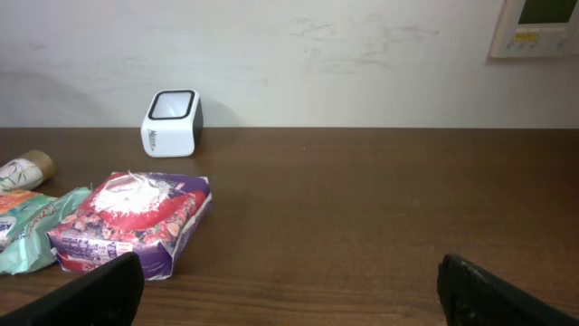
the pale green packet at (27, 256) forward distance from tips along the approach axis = 15 cm
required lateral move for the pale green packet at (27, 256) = left
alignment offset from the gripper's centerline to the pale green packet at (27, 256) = left 25 cm, down 13 cm
